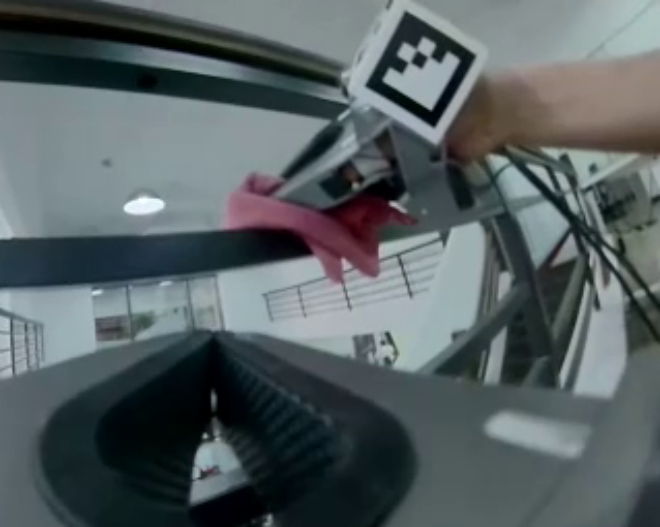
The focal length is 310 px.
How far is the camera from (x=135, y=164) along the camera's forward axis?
10.267 ft

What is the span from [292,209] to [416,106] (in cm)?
11.9

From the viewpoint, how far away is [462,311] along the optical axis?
364.7 centimetres

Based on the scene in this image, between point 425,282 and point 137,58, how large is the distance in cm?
573.8

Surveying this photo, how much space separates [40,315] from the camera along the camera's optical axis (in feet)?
14.913

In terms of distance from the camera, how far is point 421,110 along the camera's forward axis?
181 millimetres

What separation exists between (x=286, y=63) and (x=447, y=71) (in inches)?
8.08

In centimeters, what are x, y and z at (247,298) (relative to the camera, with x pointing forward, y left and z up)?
(811.9, 206.9, -96.4)

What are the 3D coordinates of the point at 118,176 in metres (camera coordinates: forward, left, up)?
(3.192, 2.605, 1.017)

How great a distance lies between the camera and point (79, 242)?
0.152 metres

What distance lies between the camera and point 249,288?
821.8 cm

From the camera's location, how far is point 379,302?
243.20 inches

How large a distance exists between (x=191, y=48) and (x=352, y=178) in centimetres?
19.2

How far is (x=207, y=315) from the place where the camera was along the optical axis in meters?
7.512

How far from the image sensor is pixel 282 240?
26.3cm

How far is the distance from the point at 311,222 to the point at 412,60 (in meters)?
0.139

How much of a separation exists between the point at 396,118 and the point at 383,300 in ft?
19.884

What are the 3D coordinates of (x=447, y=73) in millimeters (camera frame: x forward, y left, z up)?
(170, -77, 104)
